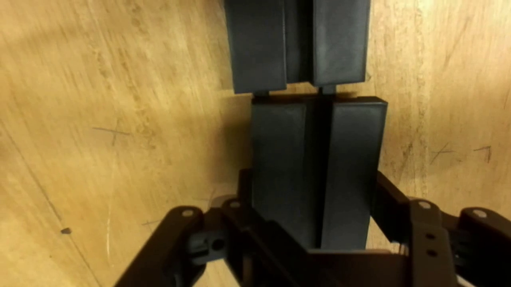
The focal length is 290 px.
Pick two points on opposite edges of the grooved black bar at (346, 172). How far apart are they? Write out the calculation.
Physical span ≈ 2.4 cm
Edge pixels: (327, 171), (375, 175)
Span in the image = √((375 − 327)² + (175 − 171)²) = 48 px
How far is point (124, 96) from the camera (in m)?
0.152
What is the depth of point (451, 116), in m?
0.168
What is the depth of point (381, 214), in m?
0.148
